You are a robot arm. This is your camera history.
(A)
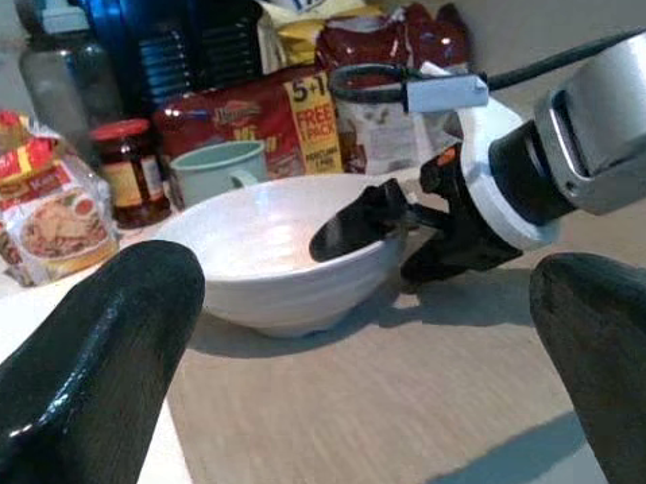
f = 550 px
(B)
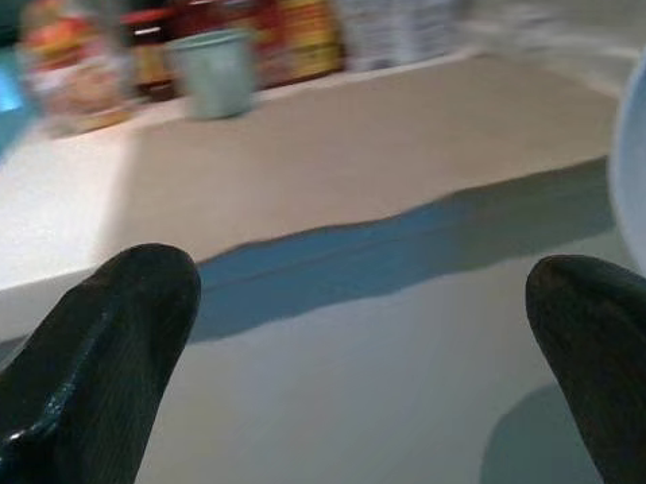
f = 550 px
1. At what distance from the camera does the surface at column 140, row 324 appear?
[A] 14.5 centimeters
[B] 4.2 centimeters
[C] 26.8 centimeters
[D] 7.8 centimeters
[D]
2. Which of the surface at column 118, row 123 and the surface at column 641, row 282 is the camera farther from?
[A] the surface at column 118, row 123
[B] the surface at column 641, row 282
[A]
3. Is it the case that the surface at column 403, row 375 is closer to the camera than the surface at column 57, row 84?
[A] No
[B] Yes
[B]
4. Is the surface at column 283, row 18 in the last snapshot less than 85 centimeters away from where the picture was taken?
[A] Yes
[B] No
[A]
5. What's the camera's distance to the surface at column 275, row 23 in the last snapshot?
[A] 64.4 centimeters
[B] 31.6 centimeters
[A]
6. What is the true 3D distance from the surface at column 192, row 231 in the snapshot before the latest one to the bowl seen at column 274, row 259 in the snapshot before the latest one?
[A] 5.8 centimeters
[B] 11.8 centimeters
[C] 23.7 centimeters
[A]
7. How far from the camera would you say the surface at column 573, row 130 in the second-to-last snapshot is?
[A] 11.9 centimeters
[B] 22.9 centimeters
[B]
